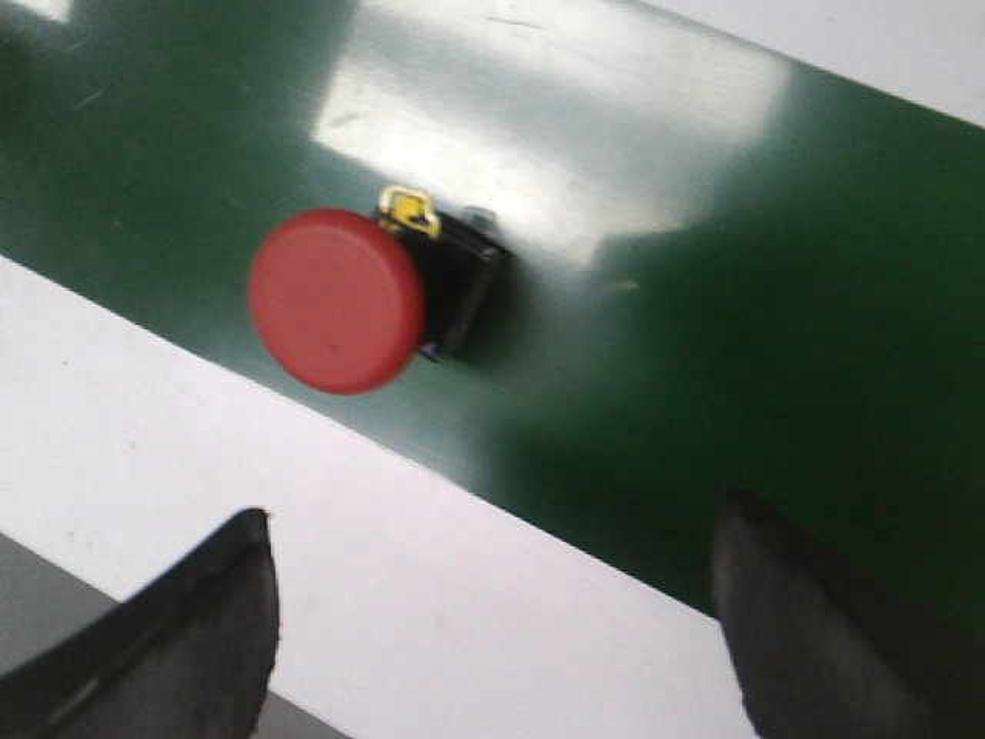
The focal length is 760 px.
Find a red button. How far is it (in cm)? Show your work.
Pixel: (336, 293)
Opposite edges: (271, 235), (402, 366)
Size in pixels = √((402 − 271)² + (366 − 235)²) = 185 px
True size ≈ 4.3 cm
Depth = focal length × true size / size in pixels = 760 × 4.3 / 185 = 17.7 cm
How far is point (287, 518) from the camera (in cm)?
33.0
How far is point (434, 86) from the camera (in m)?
0.221
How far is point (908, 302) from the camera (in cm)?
19.8
